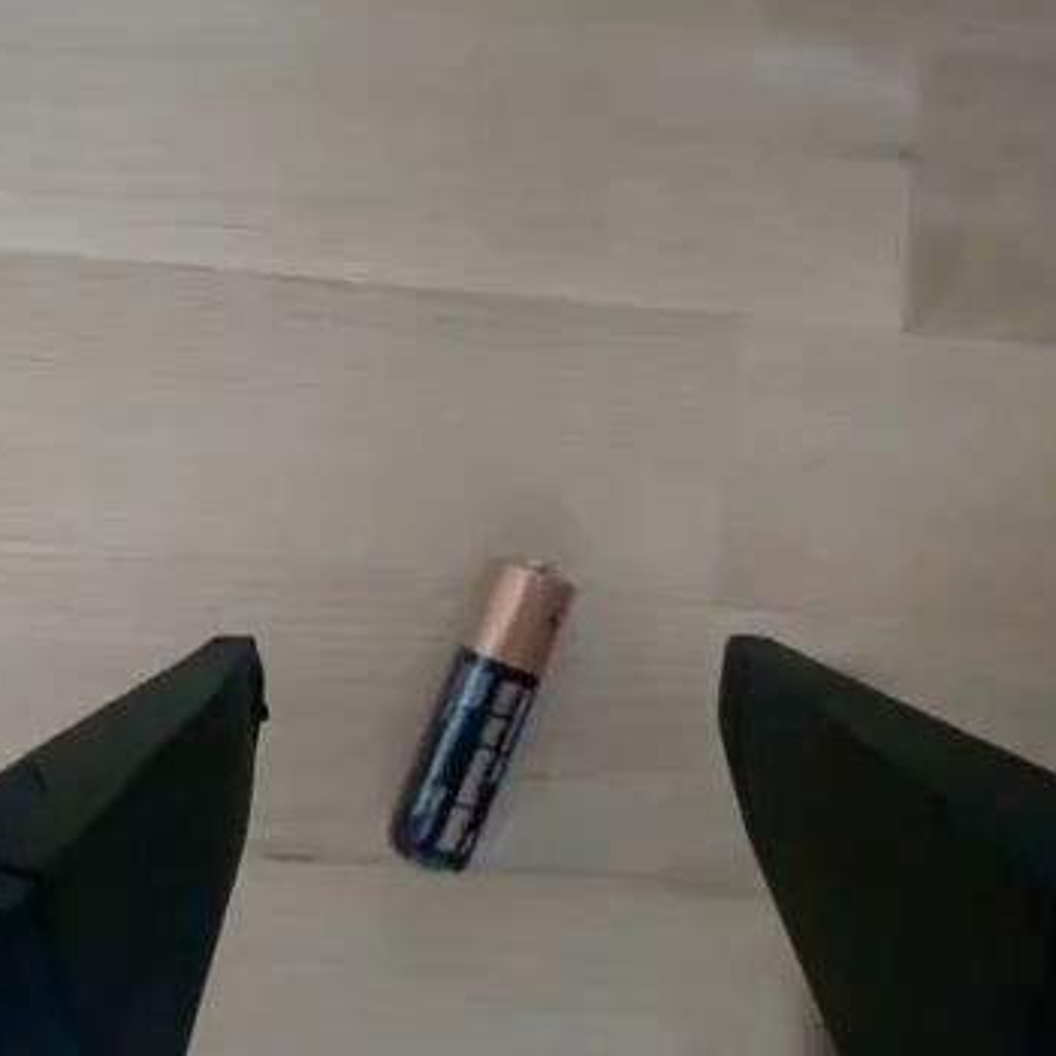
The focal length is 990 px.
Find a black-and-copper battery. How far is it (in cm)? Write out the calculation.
Pixel: (493, 680)
Edges: (421, 864), (541, 564)
Size in pixels = √((541 - 421)² + (864 - 564)²) = 323 px
Physical size ≈ 5.1 cm
Distance from the camera = focal length × physical size / size in pixels = 990 × 5.1 / 323 = 15.6 cm
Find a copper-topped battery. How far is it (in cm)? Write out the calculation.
Pixel: (532, 592)
Edges: (502, 663), (541, 561)
Size in pixels = √((541 - 502)² + (663 - 561)²) = 109 px
Physical size ≈ 1.8 cm
Distance from the camera = focal length × physical size / size in pixels = 990 × 1.8 / 109 = 16.3 cm
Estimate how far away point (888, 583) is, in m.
0.16
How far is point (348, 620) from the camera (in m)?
0.16
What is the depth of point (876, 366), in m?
0.16
